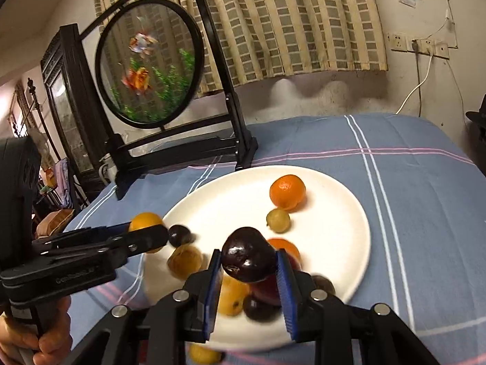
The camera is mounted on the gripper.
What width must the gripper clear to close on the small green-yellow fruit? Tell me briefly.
roughly 2.7 cm
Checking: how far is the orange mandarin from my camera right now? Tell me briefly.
Depth: 25.0 cm.
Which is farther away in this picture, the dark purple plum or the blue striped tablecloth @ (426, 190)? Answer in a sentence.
The blue striped tablecloth is more distant.
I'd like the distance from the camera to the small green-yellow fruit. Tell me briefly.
Roughly 23.7 cm from the viewpoint.
